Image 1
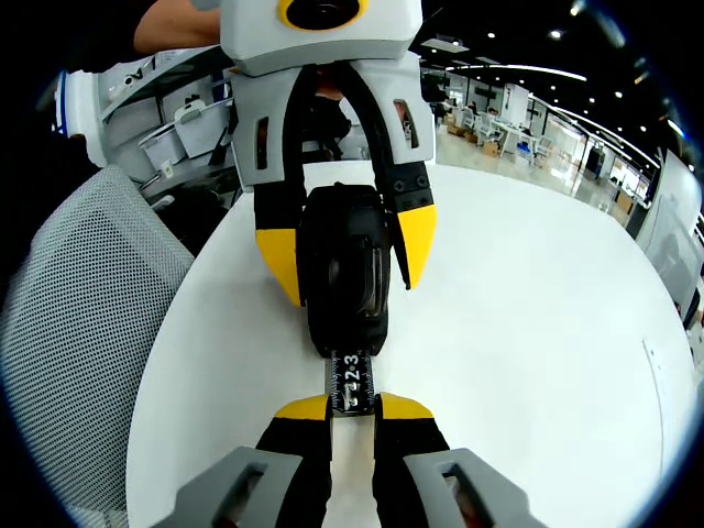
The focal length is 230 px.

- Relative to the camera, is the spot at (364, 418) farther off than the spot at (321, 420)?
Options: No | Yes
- Yes
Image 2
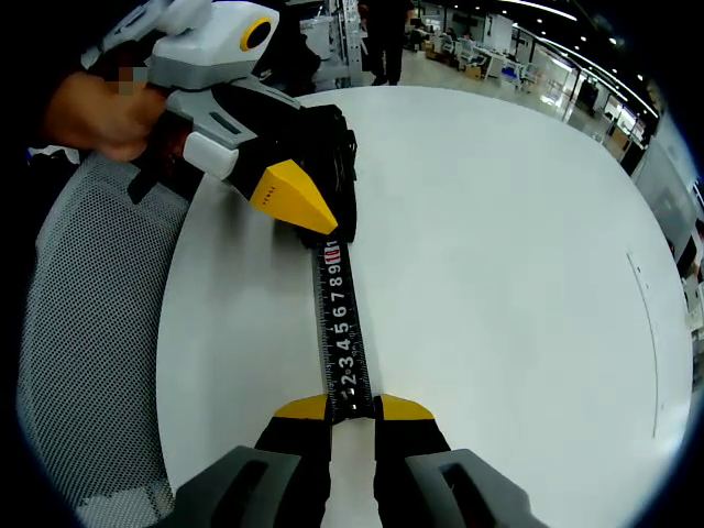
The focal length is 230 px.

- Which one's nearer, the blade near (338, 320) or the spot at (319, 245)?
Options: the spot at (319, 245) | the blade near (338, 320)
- the blade near (338, 320)
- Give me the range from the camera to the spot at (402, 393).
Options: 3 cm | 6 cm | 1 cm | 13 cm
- 13 cm
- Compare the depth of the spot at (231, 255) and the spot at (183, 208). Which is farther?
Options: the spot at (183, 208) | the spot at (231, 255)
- the spot at (183, 208)
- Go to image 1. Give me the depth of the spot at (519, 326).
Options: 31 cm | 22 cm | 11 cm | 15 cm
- 15 cm
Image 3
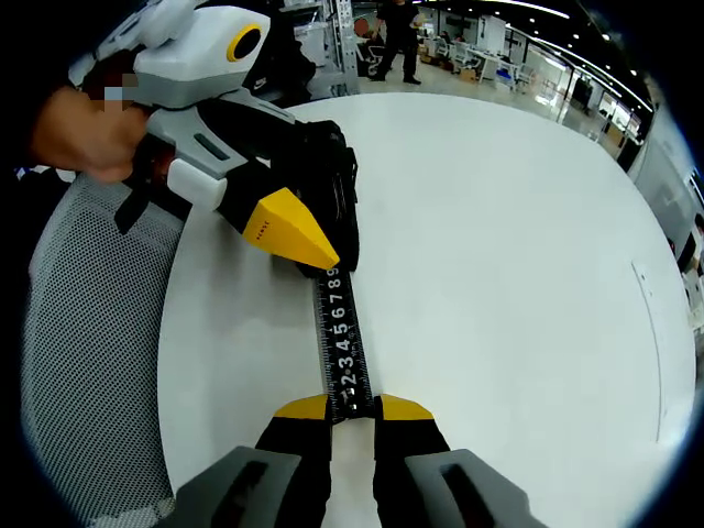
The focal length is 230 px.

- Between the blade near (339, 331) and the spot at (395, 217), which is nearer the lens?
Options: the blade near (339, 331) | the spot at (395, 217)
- the blade near (339, 331)
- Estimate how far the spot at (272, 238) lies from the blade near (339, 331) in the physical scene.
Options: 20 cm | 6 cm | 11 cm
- 6 cm
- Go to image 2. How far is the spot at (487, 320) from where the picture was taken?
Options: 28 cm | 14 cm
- 14 cm
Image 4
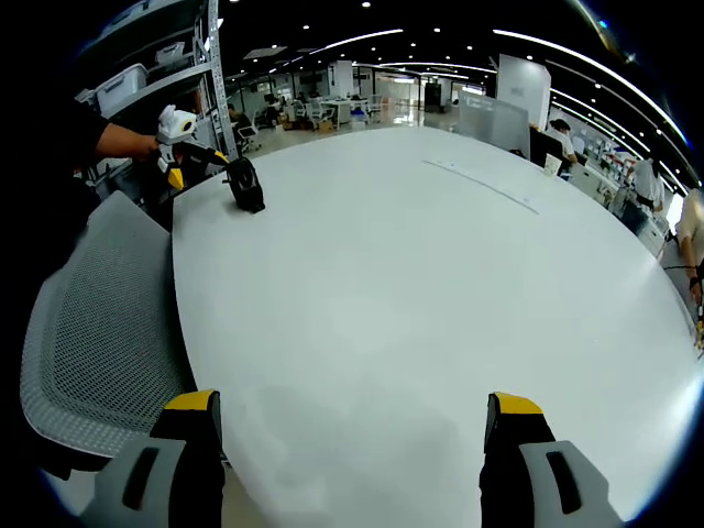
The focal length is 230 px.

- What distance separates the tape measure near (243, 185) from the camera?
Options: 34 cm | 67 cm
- 34 cm
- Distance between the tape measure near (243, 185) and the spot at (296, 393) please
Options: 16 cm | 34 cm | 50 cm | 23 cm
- 34 cm
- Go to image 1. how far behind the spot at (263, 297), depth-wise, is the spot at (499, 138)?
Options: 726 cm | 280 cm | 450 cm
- 280 cm
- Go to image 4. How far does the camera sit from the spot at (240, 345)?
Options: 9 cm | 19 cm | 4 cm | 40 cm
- 19 cm
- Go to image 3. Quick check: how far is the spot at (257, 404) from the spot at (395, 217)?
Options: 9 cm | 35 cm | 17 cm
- 17 cm
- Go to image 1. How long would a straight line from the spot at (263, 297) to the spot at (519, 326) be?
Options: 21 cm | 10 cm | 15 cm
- 21 cm
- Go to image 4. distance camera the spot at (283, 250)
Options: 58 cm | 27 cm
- 27 cm
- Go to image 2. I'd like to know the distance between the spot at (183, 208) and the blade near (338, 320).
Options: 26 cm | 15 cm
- 26 cm
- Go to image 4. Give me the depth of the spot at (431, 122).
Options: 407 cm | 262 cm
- 407 cm
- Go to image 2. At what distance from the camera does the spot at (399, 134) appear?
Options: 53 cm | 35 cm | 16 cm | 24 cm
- 24 cm
